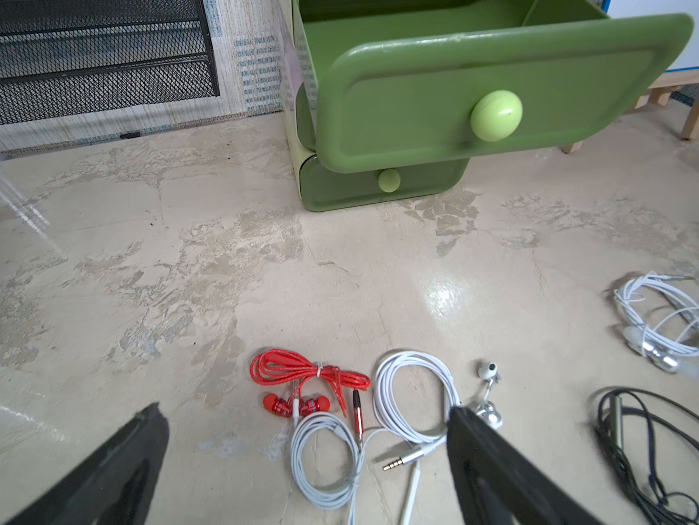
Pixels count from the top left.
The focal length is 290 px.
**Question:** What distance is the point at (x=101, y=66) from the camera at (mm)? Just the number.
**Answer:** 374

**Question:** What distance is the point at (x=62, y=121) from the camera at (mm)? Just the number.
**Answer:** 405

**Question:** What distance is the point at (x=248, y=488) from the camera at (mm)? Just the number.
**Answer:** 198

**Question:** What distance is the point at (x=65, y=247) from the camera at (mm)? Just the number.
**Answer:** 295

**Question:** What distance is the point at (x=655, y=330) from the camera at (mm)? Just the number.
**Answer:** 297

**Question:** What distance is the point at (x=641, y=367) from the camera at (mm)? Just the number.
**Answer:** 280

